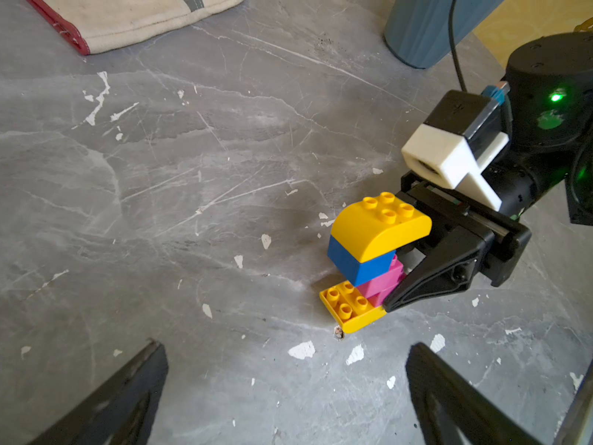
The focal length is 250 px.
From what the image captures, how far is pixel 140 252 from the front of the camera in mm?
185

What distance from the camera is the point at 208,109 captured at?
25.3cm

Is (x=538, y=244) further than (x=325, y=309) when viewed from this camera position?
Yes

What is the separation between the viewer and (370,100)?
13.95 inches

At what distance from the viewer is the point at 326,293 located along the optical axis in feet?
0.68

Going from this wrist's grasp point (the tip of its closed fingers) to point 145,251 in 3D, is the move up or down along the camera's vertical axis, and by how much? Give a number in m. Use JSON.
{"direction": "up", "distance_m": 0.026}

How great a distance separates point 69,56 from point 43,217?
15.4 centimetres

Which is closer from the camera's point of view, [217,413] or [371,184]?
[217,413]

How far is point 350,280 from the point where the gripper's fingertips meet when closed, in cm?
8.7

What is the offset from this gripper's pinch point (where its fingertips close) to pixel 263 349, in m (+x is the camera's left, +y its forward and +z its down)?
(0.021, 0.097, 0.044)

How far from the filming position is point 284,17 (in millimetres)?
358

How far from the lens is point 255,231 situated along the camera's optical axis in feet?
0.74

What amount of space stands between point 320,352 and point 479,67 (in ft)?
1.99

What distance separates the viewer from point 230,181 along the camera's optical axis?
0.767 ft

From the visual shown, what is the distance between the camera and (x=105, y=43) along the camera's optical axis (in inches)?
8.85

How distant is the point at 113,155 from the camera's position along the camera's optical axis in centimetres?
20.3

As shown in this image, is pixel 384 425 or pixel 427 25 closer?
pixel 384 425

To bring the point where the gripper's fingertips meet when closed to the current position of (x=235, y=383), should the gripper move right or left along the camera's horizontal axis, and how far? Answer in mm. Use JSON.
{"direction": "left", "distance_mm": 39}

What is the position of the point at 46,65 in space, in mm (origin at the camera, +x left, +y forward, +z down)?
(227, 208, -133)

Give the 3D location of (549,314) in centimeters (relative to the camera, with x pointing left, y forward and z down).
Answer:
(-30.8, 32.4, 10.5)

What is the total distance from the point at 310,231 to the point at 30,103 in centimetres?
26.2

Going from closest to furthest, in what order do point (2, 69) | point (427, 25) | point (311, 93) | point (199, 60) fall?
point (2, 69) → point (199, 60) → point (311, 93) → point (427, 25)

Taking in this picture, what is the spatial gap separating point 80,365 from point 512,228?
309 mm

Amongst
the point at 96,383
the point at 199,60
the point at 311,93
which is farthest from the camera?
the point at 311,93

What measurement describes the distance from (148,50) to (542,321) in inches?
21.05

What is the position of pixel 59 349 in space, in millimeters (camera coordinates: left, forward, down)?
(150, 151, 75)

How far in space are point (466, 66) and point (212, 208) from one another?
563mm
